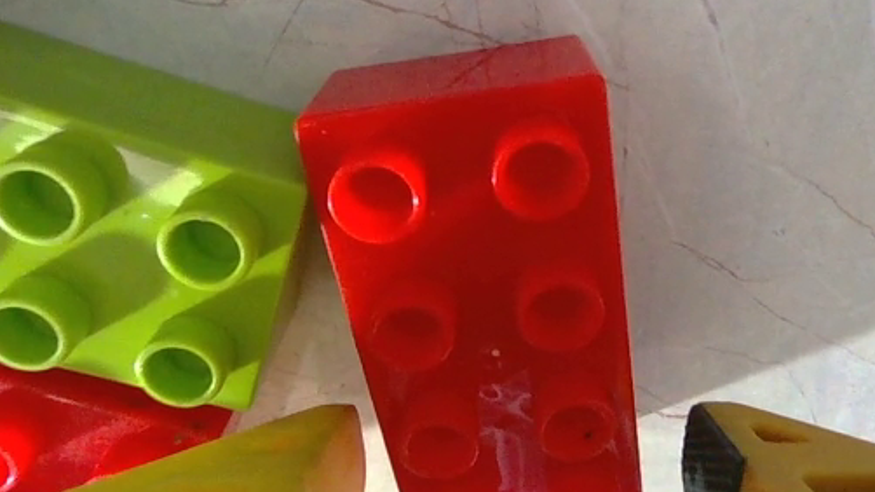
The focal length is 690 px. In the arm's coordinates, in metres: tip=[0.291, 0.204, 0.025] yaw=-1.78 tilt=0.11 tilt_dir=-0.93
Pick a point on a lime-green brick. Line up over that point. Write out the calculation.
Lime-green brick: at (124, 260)
Where the gripper would land: (525, 442)
Gap right in the image ≈ -0.043 m
Gap up in the image ≈ 0.034 m
Image right, in the arm's axes = (cos(yaw), sin(yaw)) = (cos(-1.78), sin(-1.78)) = (-0.208, -0.978)
Image up, in the arm's axes = (-sin(yaw), cos(yaw)) = (0.978, -0.208)
Move = gap right × image right + gap up × image up = -0.043 × (-0.208, -0.978) + 0.034 × (0.978, -0.208) = (0.042, 0.035) m
Target = tip + move = (0.291, 0.204) + (0.042, 0.035) = (0.333, 0.239) m
Length of the move = √(0.042² + 0.035²) = 0.055 m
Lined up before the move (within 0.02 m)? 0.055 ≥ 0.02, so no
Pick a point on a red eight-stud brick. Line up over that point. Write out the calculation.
Red eight-stud brick: at (480, 306)
Where the gripper would land: (525, 442)
Gap right in the image ≈ -0.006 m
Gap up in the image ≈ 0.027 m
Image right, in the arm's axes = (cos(yaw), sin(yaw)) = (cos(-1.78), sin(-1.78)) = (-0.208, -0.978)
Image up, in the arm's axes = (-sin(yaw), cos(yaw)) = (0.978, -0.208)
Move = gap right × image right + gap up × image up = -0.006 × (-0.208, -0.978) + 0.027 × (0.978, -0.208) = (0.028, 0.000) m
Target = tip + move = (0.291, 0.204) + (0.028, 0.000) = (0.319, 0.204) m
Length of the move = √(0.028² + 0.000²) = 0.028 m
Lined up before the move (within 0.02 m)? 0.028 ≥ 0.02, so no
